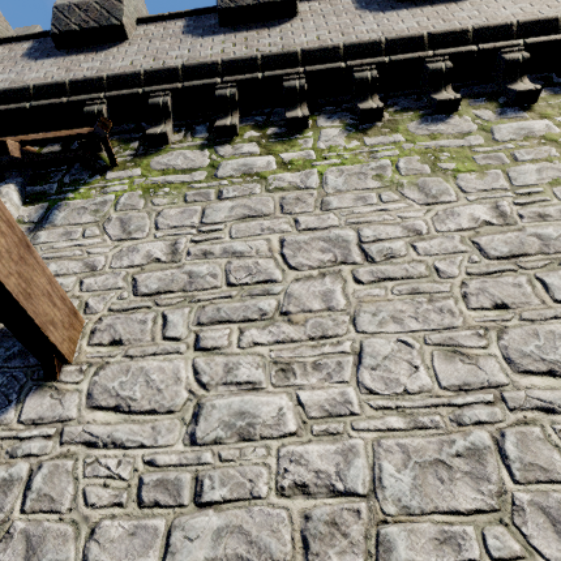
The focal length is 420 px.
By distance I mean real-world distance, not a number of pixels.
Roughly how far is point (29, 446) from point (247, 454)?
180 cm

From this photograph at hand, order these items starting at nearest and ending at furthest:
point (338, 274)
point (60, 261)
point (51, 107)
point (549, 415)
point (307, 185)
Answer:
point (549, 415), point (338, 274), point (60, 261), point (307, 185), point (51, 107)

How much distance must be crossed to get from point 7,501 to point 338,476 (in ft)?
8.18

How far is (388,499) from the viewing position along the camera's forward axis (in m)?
2.77

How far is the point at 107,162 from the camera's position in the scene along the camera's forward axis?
237 inches

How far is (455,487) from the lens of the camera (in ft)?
9.23

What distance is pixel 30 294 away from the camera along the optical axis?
10.4ft

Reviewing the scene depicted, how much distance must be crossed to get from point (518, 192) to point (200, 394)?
13.4 feet

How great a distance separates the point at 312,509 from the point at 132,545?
127cm

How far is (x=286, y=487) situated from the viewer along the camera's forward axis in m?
2.84

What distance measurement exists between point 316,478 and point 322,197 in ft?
10.7

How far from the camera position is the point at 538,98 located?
618 cm

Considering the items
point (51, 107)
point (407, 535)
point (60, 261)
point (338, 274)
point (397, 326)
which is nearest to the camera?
point (407, 535)

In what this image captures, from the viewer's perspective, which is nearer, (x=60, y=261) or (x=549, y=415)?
(x=549, y=415)

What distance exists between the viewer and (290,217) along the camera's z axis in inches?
194

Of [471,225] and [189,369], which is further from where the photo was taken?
[471,225]

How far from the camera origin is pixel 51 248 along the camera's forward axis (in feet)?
15.8

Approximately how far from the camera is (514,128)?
5.84 meters

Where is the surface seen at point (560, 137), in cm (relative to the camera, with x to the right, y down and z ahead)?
(334, -167, 563)

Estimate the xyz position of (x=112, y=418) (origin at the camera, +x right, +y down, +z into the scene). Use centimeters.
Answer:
(-140, 115, 326)

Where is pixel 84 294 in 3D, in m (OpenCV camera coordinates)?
(-2.08, 0.15, 4.26)

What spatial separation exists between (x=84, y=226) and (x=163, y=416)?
2.92m

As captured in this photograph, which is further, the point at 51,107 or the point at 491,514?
the point at 51,107
